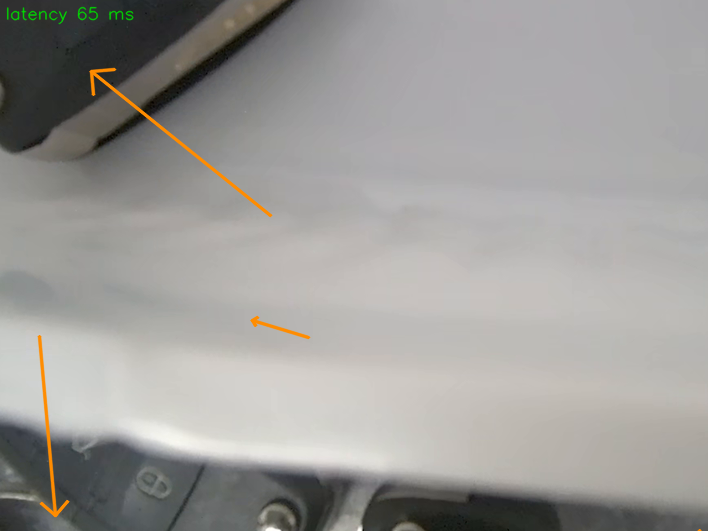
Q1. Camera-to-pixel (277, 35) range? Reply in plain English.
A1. That's 3.9 inches.

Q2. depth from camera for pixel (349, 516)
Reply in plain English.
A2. Roughly 4.0 inches from the viewpoint.

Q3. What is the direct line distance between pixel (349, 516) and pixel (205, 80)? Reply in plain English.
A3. It's about 3.0 inches.

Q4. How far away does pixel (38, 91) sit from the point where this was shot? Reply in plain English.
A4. Approximately 3.8 inches.

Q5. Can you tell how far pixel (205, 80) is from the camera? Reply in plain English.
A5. Estimated at 4.1 inches.

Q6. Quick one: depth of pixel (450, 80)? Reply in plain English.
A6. 3.5 inches from the camera.

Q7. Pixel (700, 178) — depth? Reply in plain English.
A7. The camera is 3.0 inches from pixel (700, 178).

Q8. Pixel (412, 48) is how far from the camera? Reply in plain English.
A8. Approximately 3.5 inches.

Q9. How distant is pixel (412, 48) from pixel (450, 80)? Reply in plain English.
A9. 0.3 inches

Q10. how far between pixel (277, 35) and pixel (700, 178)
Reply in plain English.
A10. Approximately 2.9 inches.

